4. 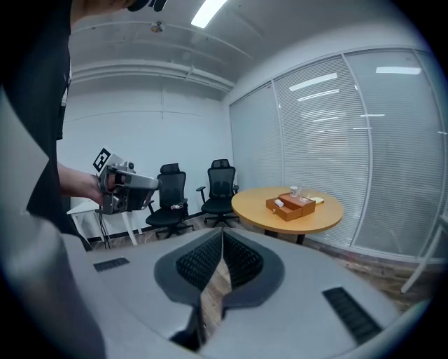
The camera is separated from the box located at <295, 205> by 23.6 inches.
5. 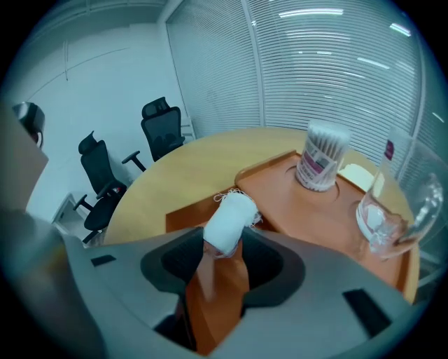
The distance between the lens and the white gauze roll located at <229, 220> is 3.9 inches.
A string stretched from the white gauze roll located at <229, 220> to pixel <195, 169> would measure 10.7 inches.
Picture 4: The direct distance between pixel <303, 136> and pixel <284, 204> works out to 38.3 inches.
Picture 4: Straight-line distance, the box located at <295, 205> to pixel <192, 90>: 104.3 inches.
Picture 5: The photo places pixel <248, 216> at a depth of 4.1 inches.
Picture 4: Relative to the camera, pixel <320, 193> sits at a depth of 35.0 inches.
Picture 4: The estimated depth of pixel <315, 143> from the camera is 39.2 inches.
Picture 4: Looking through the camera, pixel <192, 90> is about 72.6 inches away.
